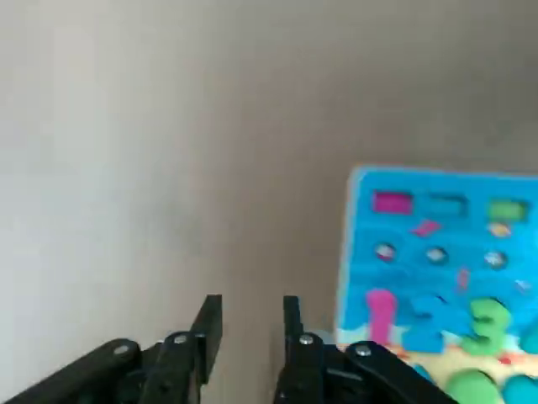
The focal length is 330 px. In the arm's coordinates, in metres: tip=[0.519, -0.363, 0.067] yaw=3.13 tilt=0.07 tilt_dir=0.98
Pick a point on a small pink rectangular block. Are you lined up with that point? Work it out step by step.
Small pink rectangular block: at (387, 202)
Where the gripper would land: (263, 263)
Error right in the image ≈ 0.079 m
Error up in the image ≈ 0.043 m
Image right, in the arm's axes = (cos(yaw), sin(yaw)) = (cos(3.13), sin(3.13)) = (-1.000, 0.012)
Image up, in the arm's axes = (-sin(yaw), cos(yaw)) = (-0.012, -1.000)
Move = error right × image right + error up × image up = 0.079 × (-1.000, 0.012) + 0.043 × (-0.012, -1.000) = (-0.080, -0.042) m
New position = tip + move = (0.519, -0.363) + (-0.080, -0.042) = (0.439, -0.405) m
Length of the move = √((-0.080)² + (-0.042)²) = 0.090 m
Lined up (within 0.02 m)? 0.090 ≥ 0.02, so no
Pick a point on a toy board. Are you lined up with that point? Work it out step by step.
Toy board: at (440, 267)
Where the gripper would land: (263, 263)
Error right in the image ≈ 0.113 m
Error up in the image ≈ 0.001 m
Image right, in the arm's axes = (cos(yaw), sin(yaw)) = (cos(3.13), sin(3.13)) = (-1.000, 0.012)
Image up, in the arm's axes = (-sin(yaw), cos(yaw)) = (-0.012, -1.000)
Move = error right × image right + error up × image up = 0.113 × (-1.000, 0.012) + 0.001 × (-0.012, -1.000) = (-0.113, 0.000) m
New position = tip + move = (0.519, -0.363) + (-0.113, 0.000) = (0.406, -0.363) m
Length of the move = √((-0.113)² + 0.000²) = 0.113 m
Lined up (within 0.02 m)? 0.113 ≥ 0.02, so no
